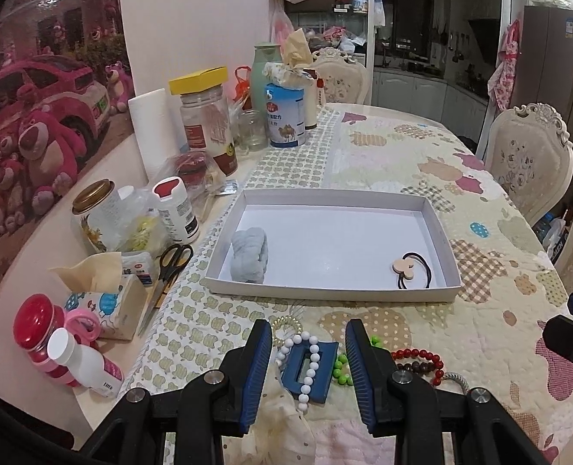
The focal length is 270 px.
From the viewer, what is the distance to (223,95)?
52.3 centimetres

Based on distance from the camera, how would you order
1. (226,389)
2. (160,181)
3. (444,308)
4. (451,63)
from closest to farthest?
1. (226,389)
2. (444,308)
3. (160,181)
4. (451,63)

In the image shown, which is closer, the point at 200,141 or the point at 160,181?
the point at 160,181

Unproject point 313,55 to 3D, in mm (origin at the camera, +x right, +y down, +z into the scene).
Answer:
(135, -1071, 1343)

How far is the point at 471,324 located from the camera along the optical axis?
0.270 metres

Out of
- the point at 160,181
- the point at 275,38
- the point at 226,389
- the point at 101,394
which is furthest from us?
the point at 275,38

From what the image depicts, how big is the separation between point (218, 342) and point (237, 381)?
244 millimetres

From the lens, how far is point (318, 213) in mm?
458

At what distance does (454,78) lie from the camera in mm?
2629

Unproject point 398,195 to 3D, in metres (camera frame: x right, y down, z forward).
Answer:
(0.196, -0.070, 0.441)

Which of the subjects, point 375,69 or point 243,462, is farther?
point 375,69

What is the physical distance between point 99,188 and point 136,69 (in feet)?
0.952

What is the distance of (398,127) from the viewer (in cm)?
80.2

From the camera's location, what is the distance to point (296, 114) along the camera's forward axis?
64.0cm

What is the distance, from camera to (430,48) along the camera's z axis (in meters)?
2.682

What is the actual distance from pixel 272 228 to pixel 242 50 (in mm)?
906

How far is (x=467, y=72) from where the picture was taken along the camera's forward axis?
7.975 ft

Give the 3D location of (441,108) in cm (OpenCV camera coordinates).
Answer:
(194.6, -168.2, 277.9)

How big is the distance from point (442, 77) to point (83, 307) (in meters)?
4.076

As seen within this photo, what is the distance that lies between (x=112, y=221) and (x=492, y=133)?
4.299 feet

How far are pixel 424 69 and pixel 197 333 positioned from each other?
3948 mm

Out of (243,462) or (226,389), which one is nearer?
(226,389)

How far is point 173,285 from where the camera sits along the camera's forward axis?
356 mm
